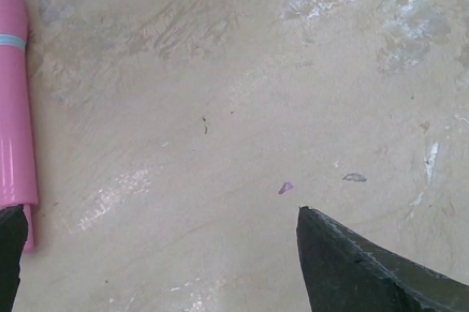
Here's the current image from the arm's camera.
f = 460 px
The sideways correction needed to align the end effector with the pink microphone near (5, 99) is 13.5 centimeters to the left.
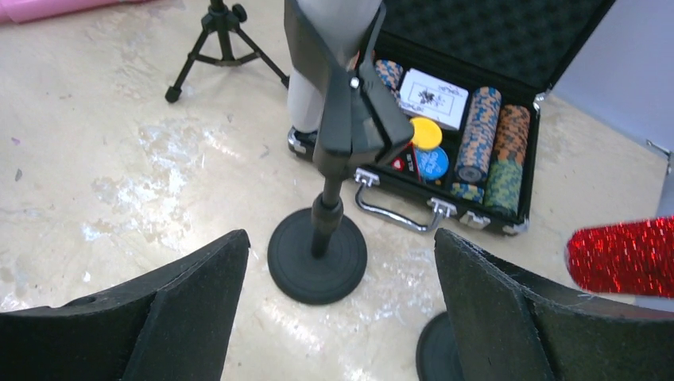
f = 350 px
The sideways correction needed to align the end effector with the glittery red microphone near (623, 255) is 14.0 centimeters to the right.
